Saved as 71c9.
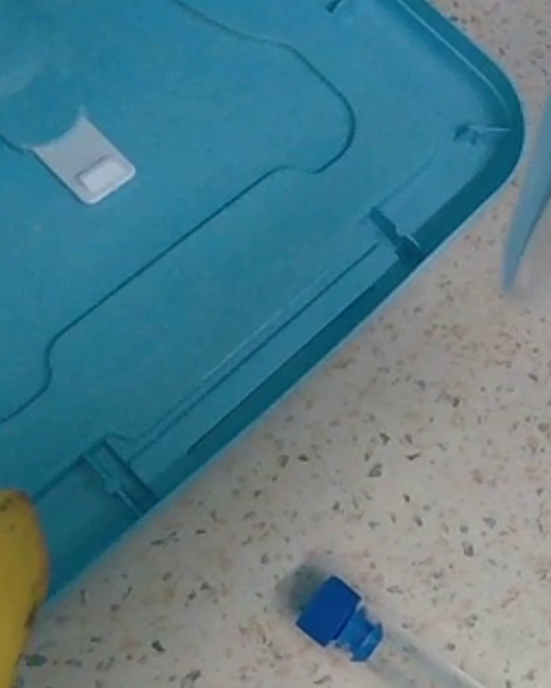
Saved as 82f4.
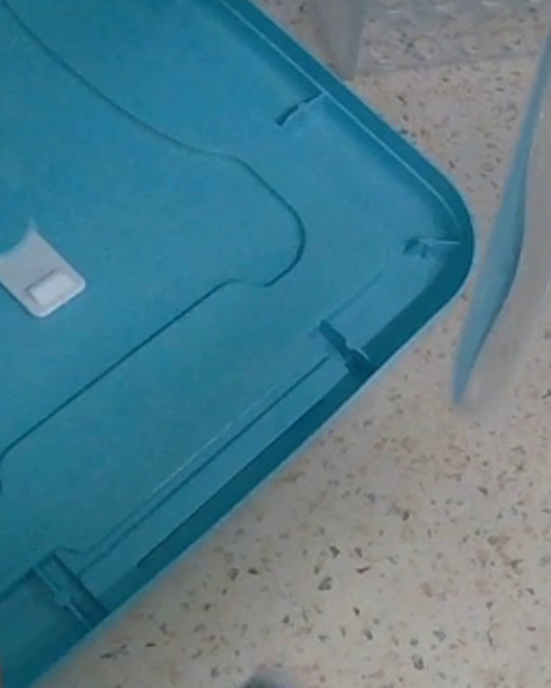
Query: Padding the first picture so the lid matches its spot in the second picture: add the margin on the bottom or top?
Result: top
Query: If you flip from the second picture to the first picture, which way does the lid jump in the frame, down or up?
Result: up
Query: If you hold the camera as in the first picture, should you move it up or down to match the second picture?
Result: up
